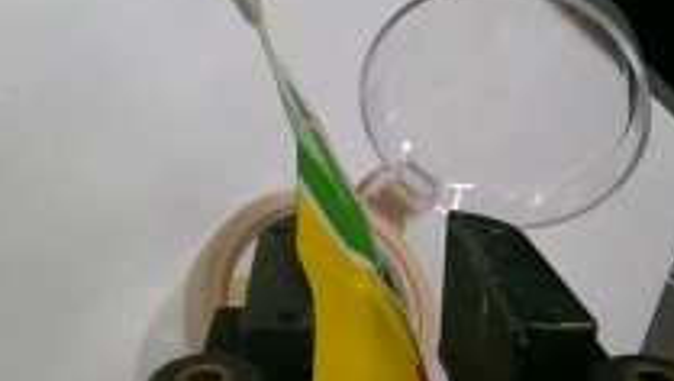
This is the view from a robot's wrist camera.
**the depth at the spot at 178,288? Tell me briefly.**
In this image, the depth of the spot at 178,288 is roughly 0.290 m.

**Quick one: depth of the spot at 591,111? Tell me briefly.**
Relative to the camera, the spot at 591,111 sits at a depth of 0.193 m.

**Where along the depth axis is the spot at 604,62, counting from the camera? Tell me briefly.**
From where the picture was taken, the spot at 604,62 is about 0.183 m away.

**Roughly how much farther back than the spot at 256,208 is the spot at 340,146? Tell me briefly.**
The depth of the spot at 340,146 exceeds that of the spot at 256,208 by 0.137 m.

**What's the z-distance of the spot at 478,169 from the camera? Tell me briefly.**
The camera sees the spot at 478,169 at a depth of 0.216 m.

